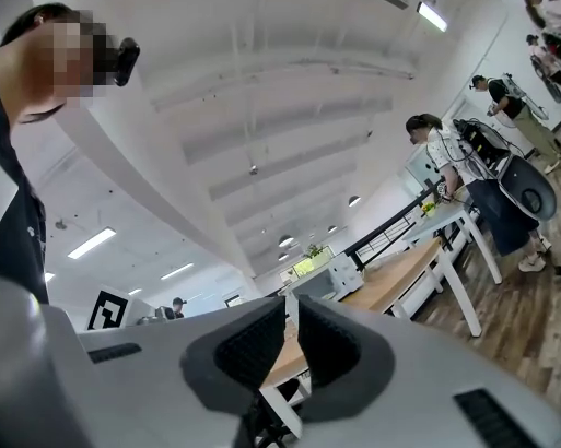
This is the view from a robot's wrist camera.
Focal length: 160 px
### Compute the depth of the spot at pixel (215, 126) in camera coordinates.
From the viewpoint of this photo, the spot at pixel (215, 126) is 2.28m away.

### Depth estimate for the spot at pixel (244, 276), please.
From the lens, the spot at pixel (244, 276) is about 5.62m away.

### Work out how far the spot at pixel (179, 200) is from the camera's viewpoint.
The spot at pixel (179, 200) is at a depth of 1.73m.

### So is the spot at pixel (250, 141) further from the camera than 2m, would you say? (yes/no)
yes

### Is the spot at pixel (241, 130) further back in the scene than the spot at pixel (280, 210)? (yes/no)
no

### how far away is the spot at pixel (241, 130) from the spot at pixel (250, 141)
As the crow flies, the spot at pixel (250, 141) to the spot at pixel (241, 130) is 0.31m.

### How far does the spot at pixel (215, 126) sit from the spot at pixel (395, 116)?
Measured in 3D, the distance from the spot at pixel (395, 116) to the spot at pixel (215, 126) is 4.94m.

